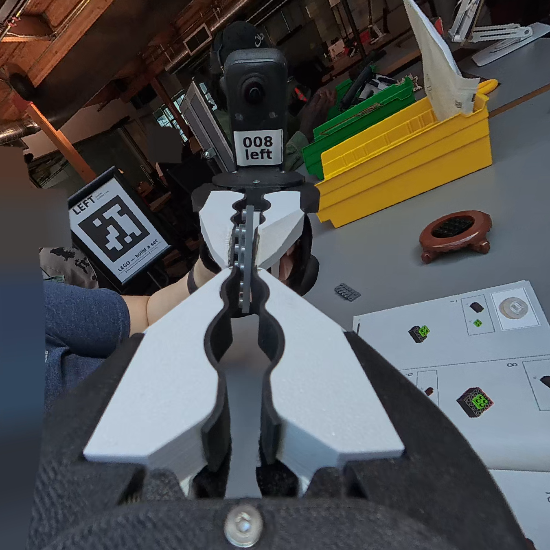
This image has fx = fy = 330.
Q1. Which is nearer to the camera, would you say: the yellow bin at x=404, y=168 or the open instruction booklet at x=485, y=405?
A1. open instruction booklet

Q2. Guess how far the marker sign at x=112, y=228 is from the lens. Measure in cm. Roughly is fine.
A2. 101

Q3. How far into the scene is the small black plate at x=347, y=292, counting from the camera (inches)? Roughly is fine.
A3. 19

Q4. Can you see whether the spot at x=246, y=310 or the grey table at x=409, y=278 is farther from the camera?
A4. grey table at x=409, y=278

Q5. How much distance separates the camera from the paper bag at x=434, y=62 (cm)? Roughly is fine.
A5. 55

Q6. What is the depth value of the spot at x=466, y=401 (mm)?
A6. 266

